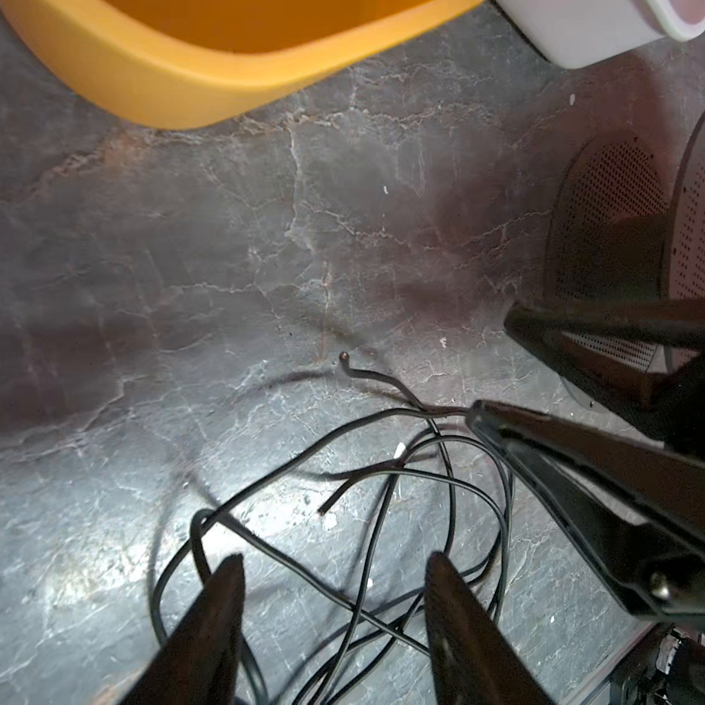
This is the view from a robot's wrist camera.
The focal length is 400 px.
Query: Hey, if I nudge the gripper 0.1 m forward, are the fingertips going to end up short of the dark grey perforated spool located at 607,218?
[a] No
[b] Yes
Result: [b]
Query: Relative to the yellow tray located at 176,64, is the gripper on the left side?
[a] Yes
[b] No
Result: [b]
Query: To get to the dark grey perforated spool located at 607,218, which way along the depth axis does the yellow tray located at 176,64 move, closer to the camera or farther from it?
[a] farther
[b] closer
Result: [a]
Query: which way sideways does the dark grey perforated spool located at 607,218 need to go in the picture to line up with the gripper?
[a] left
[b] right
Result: [a]
